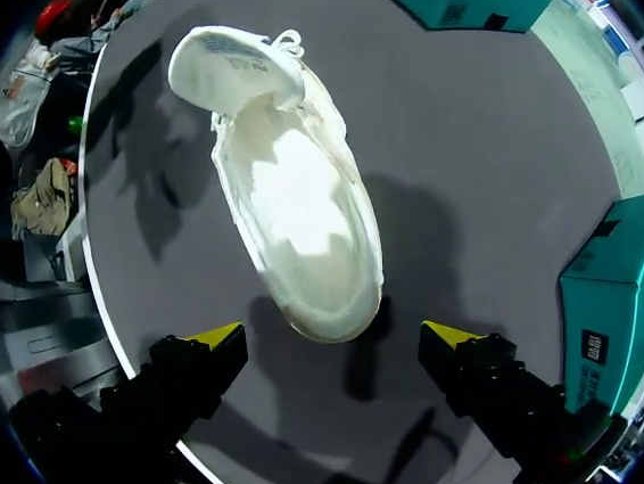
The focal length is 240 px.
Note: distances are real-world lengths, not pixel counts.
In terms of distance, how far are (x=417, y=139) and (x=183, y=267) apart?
28.9cm

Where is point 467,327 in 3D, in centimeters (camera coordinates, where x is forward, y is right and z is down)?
(21.4, 15.5, 9.3)

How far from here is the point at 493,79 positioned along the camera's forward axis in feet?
0.713

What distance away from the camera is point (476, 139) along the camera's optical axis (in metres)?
0.219

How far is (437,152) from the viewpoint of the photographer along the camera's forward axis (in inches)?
8.75

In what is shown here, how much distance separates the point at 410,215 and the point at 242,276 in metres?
0.176

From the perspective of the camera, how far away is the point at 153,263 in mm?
243

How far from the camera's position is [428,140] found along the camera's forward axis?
223 mm

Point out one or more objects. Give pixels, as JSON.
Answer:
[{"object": "shoe", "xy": [295, 218]}]

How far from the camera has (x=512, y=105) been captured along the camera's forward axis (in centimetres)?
21.5

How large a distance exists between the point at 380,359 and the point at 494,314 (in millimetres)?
139

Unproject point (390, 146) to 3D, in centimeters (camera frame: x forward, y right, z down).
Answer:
(22.6, 6.9, -9.8)

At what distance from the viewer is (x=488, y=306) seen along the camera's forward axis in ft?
0.699

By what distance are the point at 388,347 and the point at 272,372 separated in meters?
0.125

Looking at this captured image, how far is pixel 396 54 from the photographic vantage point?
0.228 m
